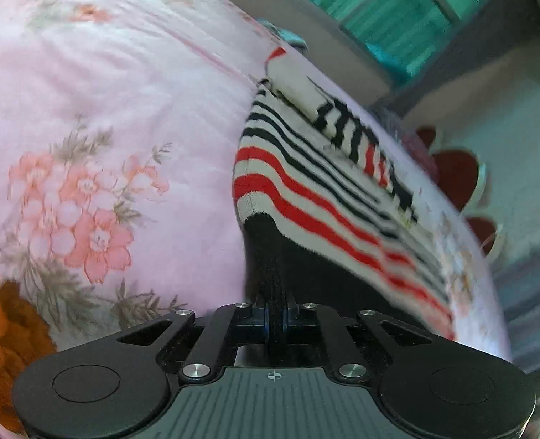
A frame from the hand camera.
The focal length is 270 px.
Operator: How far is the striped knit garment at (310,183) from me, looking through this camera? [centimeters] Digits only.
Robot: 23.3
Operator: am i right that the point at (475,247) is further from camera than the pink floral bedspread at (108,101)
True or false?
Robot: True.
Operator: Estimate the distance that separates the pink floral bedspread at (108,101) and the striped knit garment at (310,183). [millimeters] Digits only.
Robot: 175
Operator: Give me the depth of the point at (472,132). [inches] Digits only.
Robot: 62.7
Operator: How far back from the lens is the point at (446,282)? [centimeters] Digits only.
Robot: 40.2
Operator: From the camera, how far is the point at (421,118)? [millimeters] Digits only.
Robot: 1990
